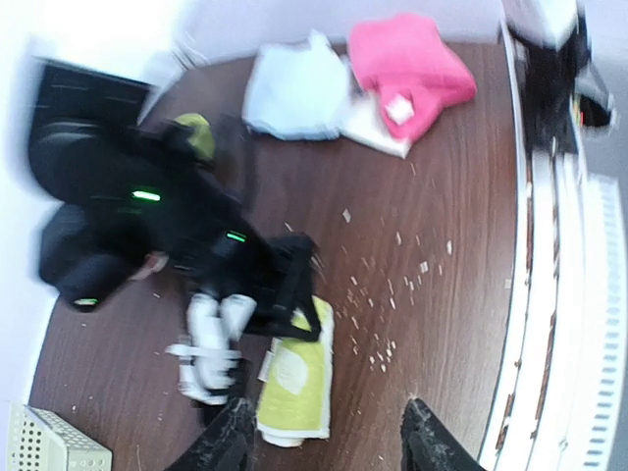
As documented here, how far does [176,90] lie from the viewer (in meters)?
0.658

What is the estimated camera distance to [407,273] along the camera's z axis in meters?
0.316

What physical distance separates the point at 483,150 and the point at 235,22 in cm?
60.7

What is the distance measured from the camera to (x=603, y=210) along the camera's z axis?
0.266 metres

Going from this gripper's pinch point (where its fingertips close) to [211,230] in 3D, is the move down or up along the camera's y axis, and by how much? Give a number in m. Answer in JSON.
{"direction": "up", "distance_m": 0.062}

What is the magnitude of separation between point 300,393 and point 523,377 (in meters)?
0.196

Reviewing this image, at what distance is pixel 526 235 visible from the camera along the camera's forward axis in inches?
11.45

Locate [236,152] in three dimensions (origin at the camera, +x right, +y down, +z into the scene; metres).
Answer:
(-0.129, -0.140, 0.473)

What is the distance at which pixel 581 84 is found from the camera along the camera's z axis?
1.101 ft

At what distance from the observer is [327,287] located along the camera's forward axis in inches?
13.26

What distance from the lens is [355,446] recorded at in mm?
260

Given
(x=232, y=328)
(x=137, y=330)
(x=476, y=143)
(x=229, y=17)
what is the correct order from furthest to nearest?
1. (x=229, y=17)
2. (x=137, y=330)
3. (x=476, y=143)
4. (x=232, y=328)

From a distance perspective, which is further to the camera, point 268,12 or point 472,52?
point 268,12

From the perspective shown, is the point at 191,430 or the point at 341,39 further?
the point at 341,39

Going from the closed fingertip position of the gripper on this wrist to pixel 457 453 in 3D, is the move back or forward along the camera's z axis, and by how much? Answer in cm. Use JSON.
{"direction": "back", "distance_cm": 3.2}

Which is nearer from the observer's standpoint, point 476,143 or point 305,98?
point 476,143

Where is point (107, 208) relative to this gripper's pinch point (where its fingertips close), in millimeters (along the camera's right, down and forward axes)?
(-98, -70, 34)

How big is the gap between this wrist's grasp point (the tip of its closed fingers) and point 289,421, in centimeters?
17.5

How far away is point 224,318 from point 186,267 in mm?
41

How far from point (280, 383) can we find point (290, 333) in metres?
0.057

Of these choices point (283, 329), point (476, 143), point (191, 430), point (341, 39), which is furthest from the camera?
point (341, 39)

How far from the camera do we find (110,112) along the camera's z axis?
0.351 ft

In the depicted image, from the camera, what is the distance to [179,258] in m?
0.190

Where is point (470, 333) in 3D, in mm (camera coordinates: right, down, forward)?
(135, 80, 273)

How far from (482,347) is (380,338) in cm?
9.6

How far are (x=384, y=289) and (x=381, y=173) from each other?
0.142m

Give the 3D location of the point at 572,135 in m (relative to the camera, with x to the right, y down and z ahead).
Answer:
(0.305, -0.134, 0.309)
